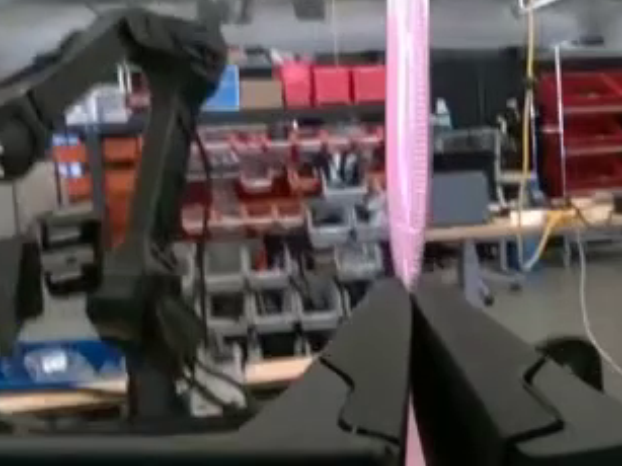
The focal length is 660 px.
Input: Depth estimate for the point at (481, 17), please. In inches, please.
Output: roughly 181.9 inches
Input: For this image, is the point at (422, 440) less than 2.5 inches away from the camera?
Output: no
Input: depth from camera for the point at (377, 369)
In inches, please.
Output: roughly 2.8 inches
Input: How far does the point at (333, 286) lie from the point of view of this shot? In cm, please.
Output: roughly 231.8 centimeters
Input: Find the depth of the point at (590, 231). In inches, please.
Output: roughly 91.7 inches
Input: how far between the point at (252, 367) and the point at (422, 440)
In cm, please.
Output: roughly 70.6 centimeters
